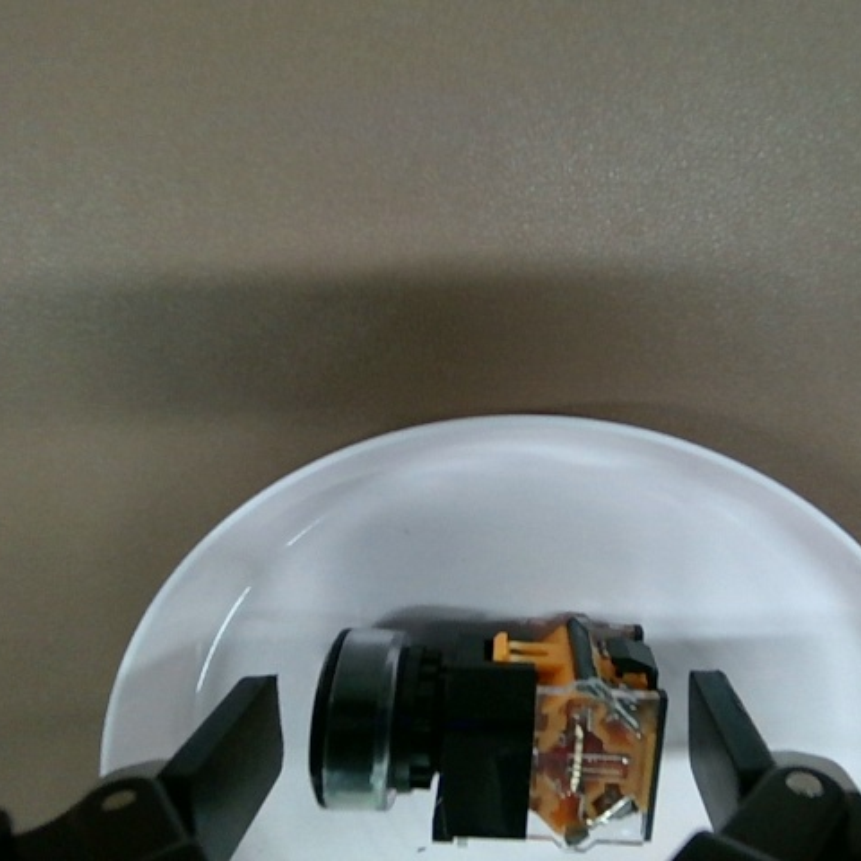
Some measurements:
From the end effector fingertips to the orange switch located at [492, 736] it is 1.3 inches.
